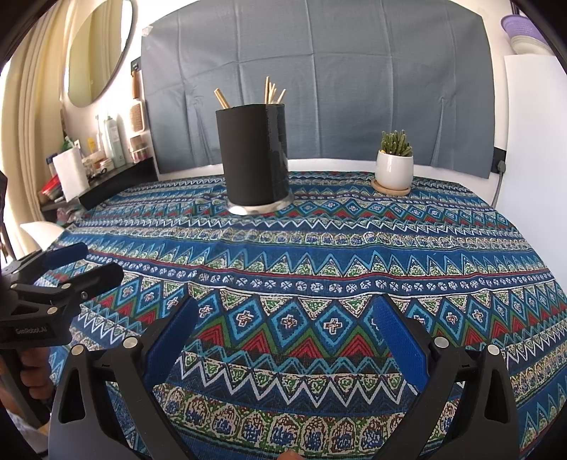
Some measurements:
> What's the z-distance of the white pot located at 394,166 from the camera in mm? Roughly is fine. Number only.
343
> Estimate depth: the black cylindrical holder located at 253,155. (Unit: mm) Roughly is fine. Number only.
289
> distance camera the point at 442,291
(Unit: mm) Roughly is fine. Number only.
166
